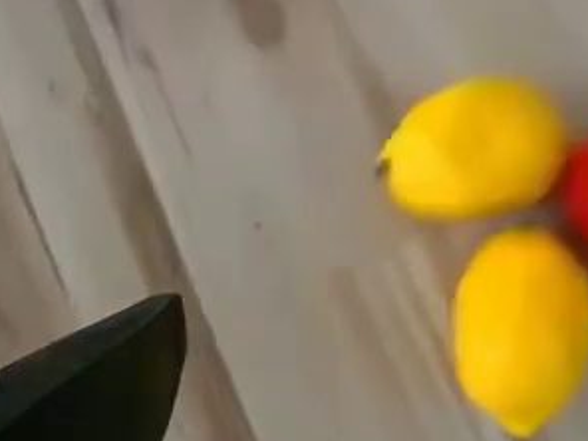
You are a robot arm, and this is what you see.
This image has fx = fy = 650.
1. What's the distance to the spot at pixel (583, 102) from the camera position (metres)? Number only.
0.258
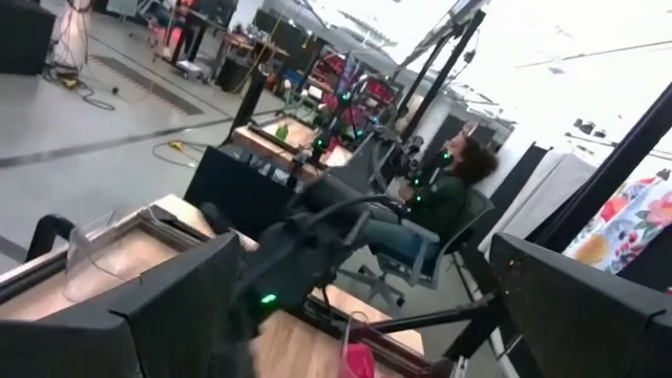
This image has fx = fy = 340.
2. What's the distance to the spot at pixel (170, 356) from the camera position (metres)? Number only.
0.071
